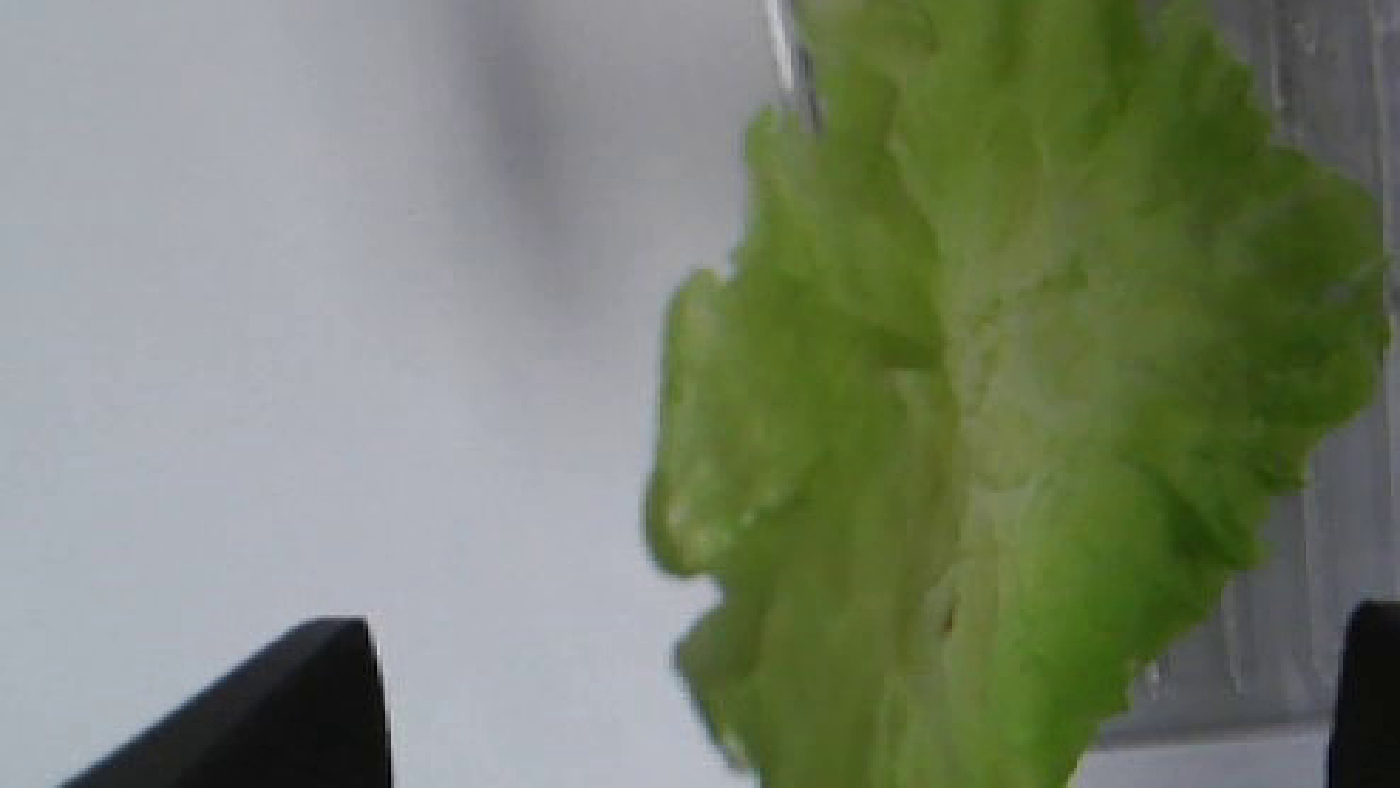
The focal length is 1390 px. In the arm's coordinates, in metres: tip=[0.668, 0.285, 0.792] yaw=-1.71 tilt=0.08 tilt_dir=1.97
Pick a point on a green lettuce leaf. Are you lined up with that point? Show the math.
Green lettuce leaf: pixel (1035, 327)
Where the gripper would land: (855, 711)
Gap right in the picture ≈ 0.016 m
Gap up in the picture ≈ 0.019 m
Picture right, in the arm's axes = (cos(yaw), sin(yaw)) = (cos(-1.71), sin(-1.71)) = (-0.139, -0.990)
Picture up, in the arm's axes = (-sin(yaw), cos(yaw)) = (0.990, -0.139)
Move = gap right * picture right + gap up * picture up = 0.016 * (-0.139, -0.990) + 0.019 * (0.990, -0.139) = (0.017, -0.018) m
New position = tip + move = (0.668, 0.285) + (0.017, -0.018) = (0.685, 0.267) m
Length of the move = sqrt(0.017^2 + (-0.018)^2) = 0.025 m
Lined up (within 0.02 m)? 0.025 >= 0.02, so no
